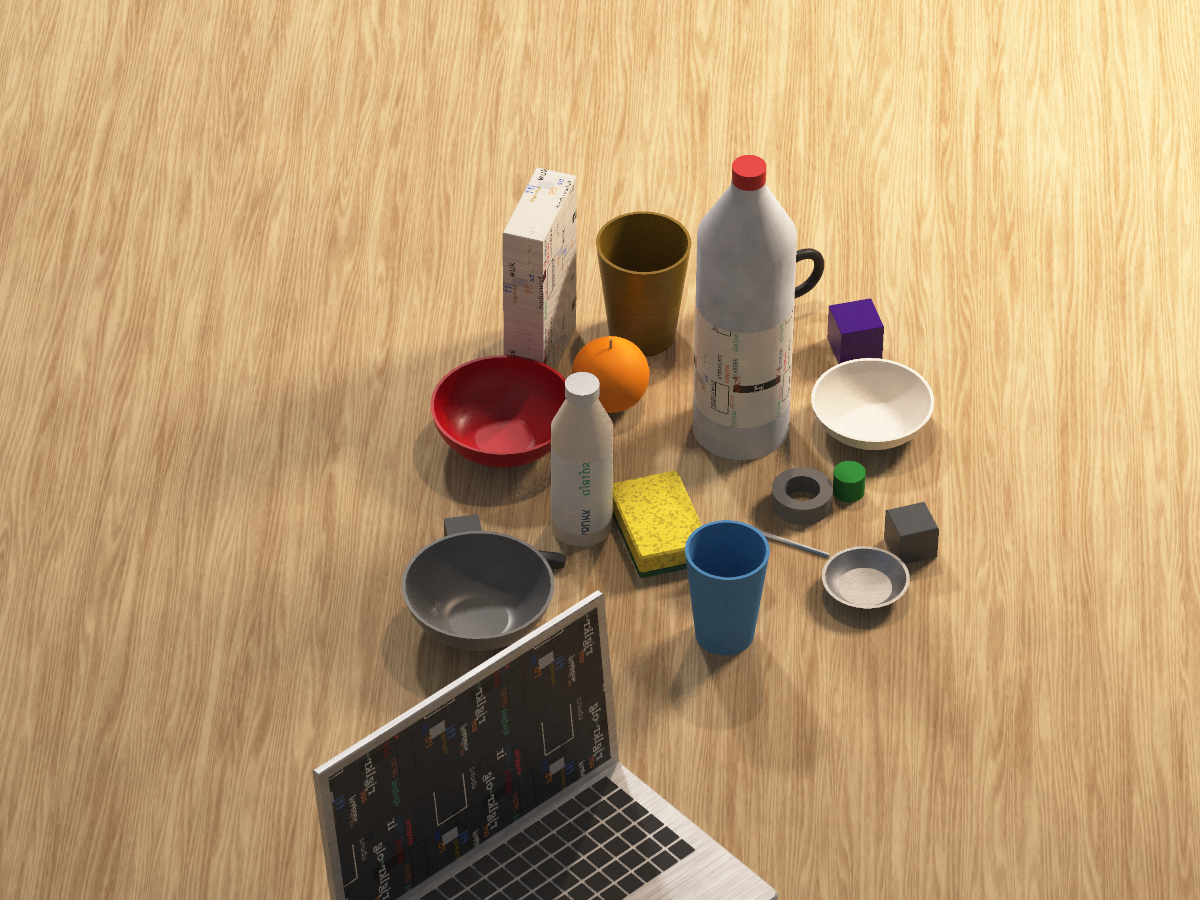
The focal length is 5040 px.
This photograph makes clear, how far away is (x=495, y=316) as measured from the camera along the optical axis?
4.699 metres

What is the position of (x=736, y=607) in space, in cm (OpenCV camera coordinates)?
(11.7, 13.5, 433.3)

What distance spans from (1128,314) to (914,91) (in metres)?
0.374

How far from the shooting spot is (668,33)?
5.004 metres

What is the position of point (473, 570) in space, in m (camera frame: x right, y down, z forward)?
(-0.111, 0.106, 4.433)

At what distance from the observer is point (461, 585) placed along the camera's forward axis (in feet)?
14.535

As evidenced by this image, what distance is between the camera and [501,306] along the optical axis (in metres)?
4.709

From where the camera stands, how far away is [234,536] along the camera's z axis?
448.6 centimetres

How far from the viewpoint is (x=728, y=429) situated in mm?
4537

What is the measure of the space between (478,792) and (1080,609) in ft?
1.974

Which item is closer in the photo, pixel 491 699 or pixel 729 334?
pixel 491 699

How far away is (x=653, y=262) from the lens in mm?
4664

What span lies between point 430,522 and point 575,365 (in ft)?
0.682

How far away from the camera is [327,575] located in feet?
14.603

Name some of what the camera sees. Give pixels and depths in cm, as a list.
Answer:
- bottle (581, 465): 441.0 cm
- sponge (655, 521): 446.4 cm

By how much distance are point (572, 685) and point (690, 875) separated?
185 millimetres

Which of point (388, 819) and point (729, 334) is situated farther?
point (729, 334)
